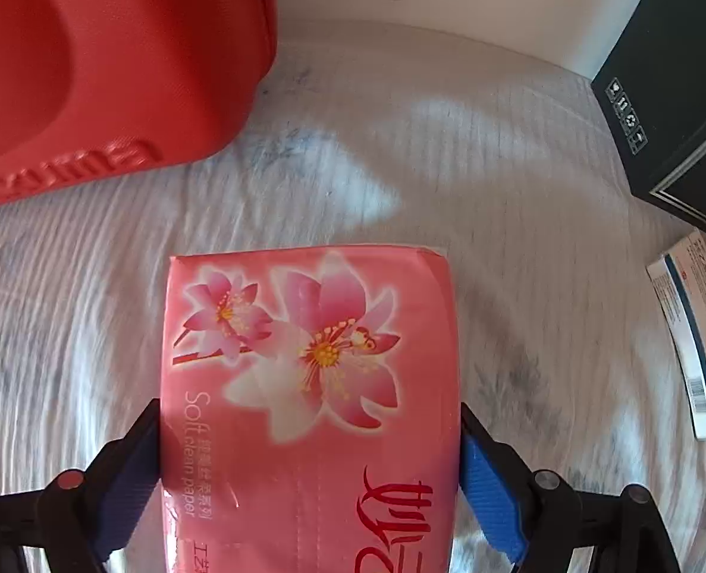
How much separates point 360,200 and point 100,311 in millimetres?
135

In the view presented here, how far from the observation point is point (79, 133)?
0.400ft

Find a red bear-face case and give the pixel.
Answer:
(27,40)

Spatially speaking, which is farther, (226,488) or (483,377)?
(483,377)

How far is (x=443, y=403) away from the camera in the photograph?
9.6 centimetres

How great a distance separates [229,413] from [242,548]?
4.0 cm

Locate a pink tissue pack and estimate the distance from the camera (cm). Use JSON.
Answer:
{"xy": [306, 426], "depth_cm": 9.1}

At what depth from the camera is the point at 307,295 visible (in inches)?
4.05

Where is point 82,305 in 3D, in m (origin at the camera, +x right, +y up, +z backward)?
(-0.132, -0.008, -0.143)

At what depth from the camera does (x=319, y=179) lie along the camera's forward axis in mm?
170

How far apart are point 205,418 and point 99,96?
5.23 inches

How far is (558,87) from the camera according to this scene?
209mm

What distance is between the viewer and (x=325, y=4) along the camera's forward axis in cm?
20.6

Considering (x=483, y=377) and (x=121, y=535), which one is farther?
(x=483, y=377)

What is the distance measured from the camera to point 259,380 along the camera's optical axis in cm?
9.5

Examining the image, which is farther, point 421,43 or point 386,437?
point 421,43

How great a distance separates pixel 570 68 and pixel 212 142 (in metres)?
0.270

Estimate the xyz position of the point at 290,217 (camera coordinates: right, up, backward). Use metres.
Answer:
(-0.028, 0.031, -0.163)

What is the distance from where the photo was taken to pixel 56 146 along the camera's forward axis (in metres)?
0.123
